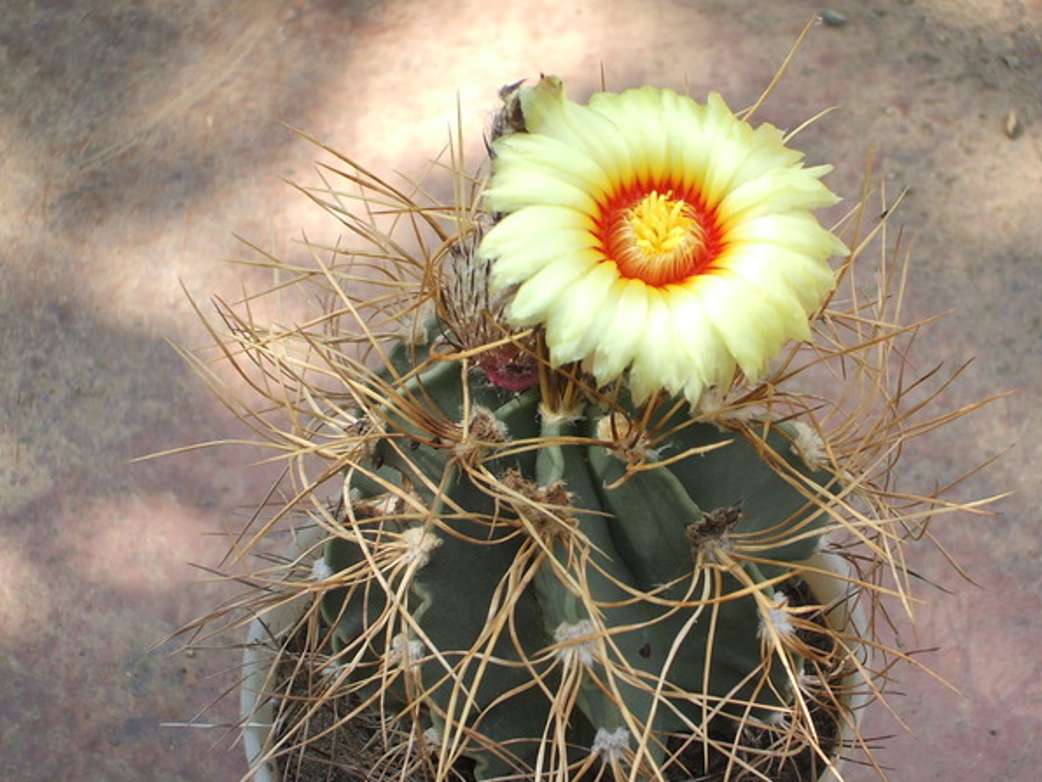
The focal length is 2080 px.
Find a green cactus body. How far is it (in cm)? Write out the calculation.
Position in the image: (563, 574)
Edges: (319, 546), (773, 599)
Apparent size = √((773 − 319)² + (599 − 546)²) = 457 px
True size ≈ 9.4 cm
Depth = focal length × true size / apparent size = 2080 × 9.4 / 457 = 42.8 cm
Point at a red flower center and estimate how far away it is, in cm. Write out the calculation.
Position in the image: (658, 235)
Edges: (598, 223), (719, 247)
Apparent size = √((719 − 598)² + (247 − 223)²) = 123 px
True size ≈ 2.2 cm
Depth = focal length × true size / apparent size = 2080 × 2.2 / 123 = 37.2 cm
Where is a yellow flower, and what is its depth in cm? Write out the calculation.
Position in the image: (656, 235)
Edges: (492, 175), (824, 298)
Apparent size = √((824 − 492)² + (298 − 175)²) = 354 px
True size ≈ 6.4 cm
Depth = focal length × true size / apparent size = 2080 × 6.4 / 354 = 37.6 cm
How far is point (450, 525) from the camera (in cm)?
42.4
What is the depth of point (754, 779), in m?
0.47
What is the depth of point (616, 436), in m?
0.41
